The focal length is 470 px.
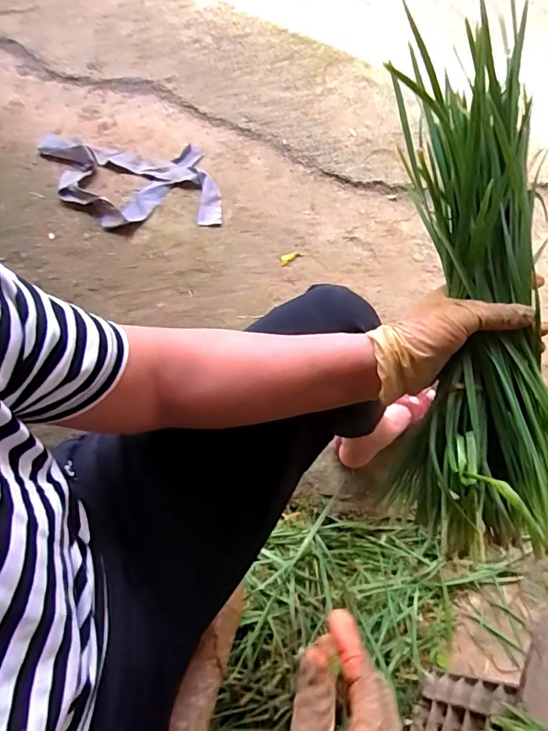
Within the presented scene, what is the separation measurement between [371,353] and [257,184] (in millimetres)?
775

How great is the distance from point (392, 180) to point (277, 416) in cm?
84.8

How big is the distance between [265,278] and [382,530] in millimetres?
500

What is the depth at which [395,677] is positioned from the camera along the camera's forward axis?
26.36 inches

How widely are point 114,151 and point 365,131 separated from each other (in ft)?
1.890

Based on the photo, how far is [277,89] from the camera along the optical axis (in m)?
1.127

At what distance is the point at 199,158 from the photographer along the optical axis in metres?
1.031

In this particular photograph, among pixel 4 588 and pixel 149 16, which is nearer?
pixel 4 588

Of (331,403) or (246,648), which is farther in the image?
(246,648)

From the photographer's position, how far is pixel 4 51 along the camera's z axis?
43.99 inches

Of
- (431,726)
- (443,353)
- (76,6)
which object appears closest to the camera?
(443,353)

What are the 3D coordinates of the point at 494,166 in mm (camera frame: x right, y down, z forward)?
(151, -137, 324)

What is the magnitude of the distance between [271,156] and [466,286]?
0.828 m

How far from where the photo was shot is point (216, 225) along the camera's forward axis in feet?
3.177

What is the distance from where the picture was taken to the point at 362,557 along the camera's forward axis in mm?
763

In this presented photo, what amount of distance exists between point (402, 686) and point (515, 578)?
9.92 inches

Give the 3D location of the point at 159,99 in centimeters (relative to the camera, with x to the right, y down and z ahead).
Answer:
(-27.4, -63.8, 110.7)

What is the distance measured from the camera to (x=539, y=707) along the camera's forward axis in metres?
0.449

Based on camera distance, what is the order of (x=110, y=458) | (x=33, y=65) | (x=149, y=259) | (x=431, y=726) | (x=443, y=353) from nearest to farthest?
(x=443, y=353), (x=110, y=458), (x=431, y=726), (x=149, y=259), (x=33, y=65)

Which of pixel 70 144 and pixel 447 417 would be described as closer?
pixel 447 417

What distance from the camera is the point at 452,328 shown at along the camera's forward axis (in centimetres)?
35.1

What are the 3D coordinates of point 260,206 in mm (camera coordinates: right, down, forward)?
(-29, -339, 996)

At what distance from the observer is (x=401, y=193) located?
3.423 ft
